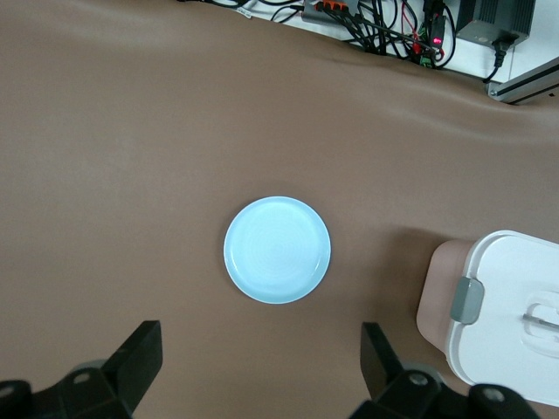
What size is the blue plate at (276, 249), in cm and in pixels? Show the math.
Actual size ≈ 18.5 cm
Edge pixels: (277, 196), (277, 303)
Size in the image = 303 - 196 = 107 px
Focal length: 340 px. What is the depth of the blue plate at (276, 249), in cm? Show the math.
Distance from the camera = focal length · actual size / size in the image = 340 · 18.5 / 107 = 58.8 cm
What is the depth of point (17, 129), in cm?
54.4
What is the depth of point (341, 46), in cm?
62.7
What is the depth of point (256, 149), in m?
0.601
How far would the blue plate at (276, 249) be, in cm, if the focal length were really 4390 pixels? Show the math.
Distance from the camera = focal length · actual size / size in the image = 4390 · 18.5 / 107 = 759.0 cm
